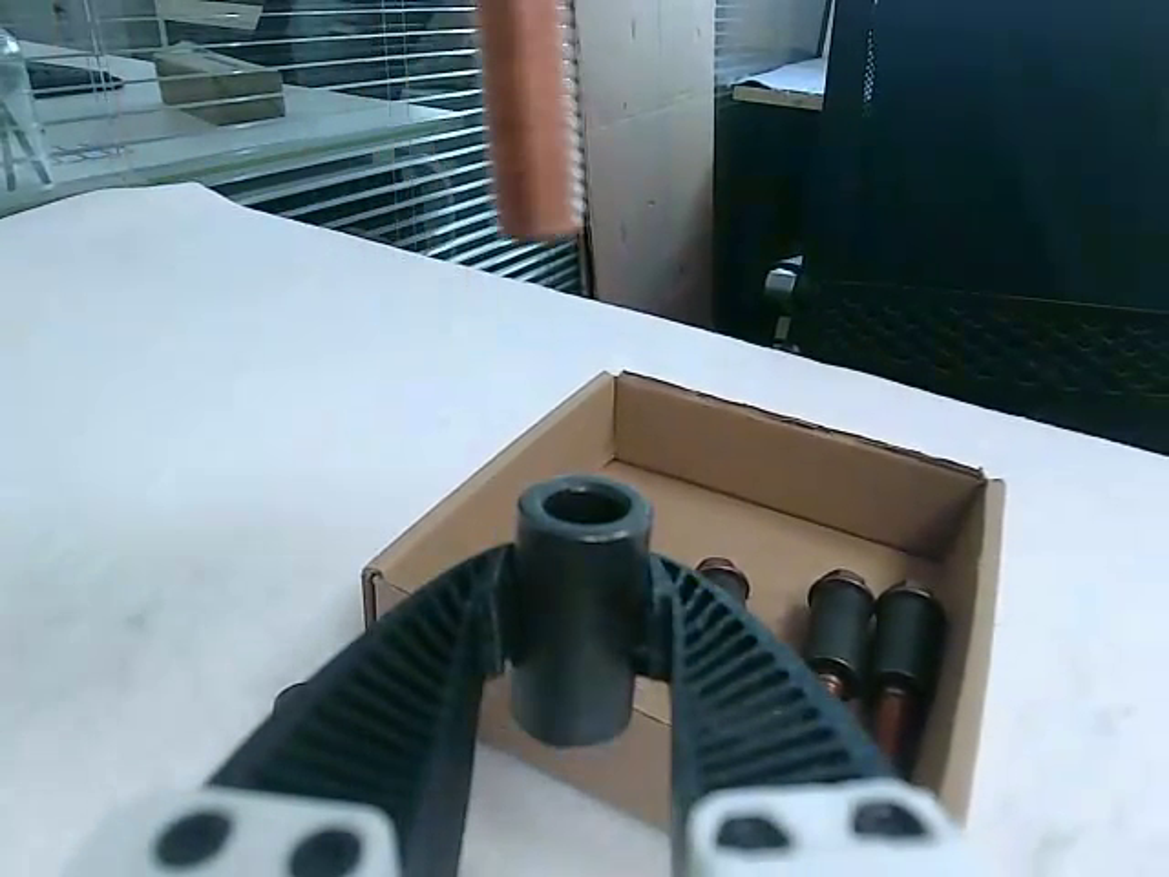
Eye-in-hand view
Roughly how long would you say the sleeve is?
A. 0.041 m
B. 0.023 m
C. 0.071 m
D. 0.122 m
=> A.
How wide does the sleeve measure, in meters?
=> 0.019 m
Guess how far the sleeve is from the lens.
A. 0.112 m
B. 0.057 m
C. 0.218 m
D. 0.424 m
=> A.
Say the depth of the cardboard box.
A. 0.314 m
B. 0.513 m
=> A.
